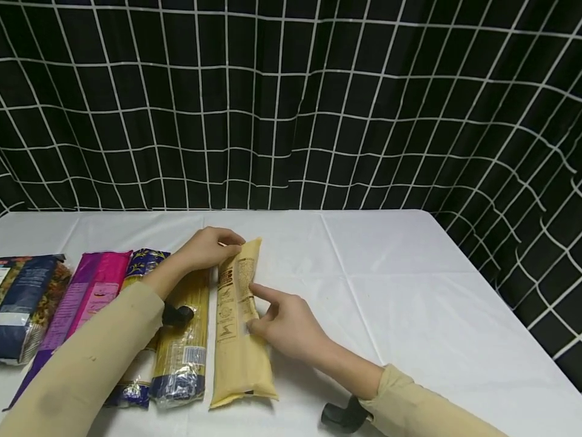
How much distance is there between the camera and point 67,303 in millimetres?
469

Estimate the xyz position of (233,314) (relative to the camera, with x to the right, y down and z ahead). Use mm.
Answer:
(-89, 164, 478)

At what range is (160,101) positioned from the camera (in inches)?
22.00

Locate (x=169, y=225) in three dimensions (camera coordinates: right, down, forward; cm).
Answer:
(-27.0, 1.8, 67.5)

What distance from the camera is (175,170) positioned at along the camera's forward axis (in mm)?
663

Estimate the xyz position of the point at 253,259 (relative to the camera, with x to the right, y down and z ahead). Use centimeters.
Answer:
(-6.6, 8.0, 54.8)

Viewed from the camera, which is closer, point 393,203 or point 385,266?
point 385,266

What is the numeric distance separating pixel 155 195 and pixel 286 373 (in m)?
0.489

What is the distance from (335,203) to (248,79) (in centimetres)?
36.3

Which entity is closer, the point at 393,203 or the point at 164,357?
the point at 164,357

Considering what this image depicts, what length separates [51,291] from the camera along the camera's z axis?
18.22 inches

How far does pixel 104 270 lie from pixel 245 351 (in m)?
0.299

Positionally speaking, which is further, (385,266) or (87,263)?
(385,266)

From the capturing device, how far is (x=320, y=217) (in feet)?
2.477

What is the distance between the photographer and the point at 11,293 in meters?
0.423

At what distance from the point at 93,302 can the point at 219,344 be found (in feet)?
0.729

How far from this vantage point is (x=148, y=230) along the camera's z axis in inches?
25.72

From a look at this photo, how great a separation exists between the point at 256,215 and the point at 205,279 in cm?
24.1

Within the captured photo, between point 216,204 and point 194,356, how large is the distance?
0.391 meters

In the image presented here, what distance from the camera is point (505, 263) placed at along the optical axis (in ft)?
2.235

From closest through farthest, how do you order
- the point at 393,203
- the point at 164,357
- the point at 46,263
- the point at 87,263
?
the point at 164,357
the point at 46,263
the point at 87,263
the point at 393,203

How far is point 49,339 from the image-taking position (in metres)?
0.421

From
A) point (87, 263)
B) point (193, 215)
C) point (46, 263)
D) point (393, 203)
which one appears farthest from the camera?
point (393, 203)
